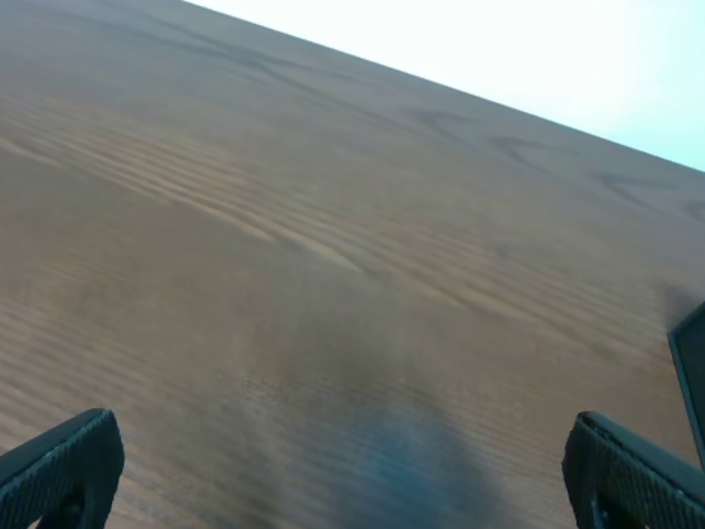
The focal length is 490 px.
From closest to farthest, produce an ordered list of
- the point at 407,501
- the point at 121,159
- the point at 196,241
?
the point at 407,501 → the point at 196,241 → the point at 121,159

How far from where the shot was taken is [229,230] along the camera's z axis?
1.046ft

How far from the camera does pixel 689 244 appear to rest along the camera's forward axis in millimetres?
446

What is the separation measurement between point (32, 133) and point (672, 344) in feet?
1.57

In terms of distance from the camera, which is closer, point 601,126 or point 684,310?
point 684,310

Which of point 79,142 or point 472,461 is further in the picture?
point 79,142

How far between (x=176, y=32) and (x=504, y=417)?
49.4 cm

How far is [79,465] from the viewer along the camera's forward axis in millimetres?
81

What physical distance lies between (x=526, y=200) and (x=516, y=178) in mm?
34

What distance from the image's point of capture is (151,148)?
36.0 centimetres

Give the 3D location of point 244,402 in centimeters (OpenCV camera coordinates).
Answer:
(-5.3, 6.8, 23.6)

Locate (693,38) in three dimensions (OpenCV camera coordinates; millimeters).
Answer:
(356, -236, 510)

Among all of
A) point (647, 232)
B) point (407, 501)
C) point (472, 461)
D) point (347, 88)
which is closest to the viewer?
point (407, 501)

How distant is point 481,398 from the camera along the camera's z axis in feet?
0.89

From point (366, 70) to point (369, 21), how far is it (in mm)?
69

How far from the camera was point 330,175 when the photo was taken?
0.39 metres

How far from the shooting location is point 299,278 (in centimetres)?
30.3

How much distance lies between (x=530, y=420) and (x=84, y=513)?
0.789 feet

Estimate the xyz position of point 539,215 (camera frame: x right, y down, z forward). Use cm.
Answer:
(16.0, -4.2, 42.0)

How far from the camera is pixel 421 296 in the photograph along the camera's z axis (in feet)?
1.04

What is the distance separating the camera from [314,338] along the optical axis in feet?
0.90

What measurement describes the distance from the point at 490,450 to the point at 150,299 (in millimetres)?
199
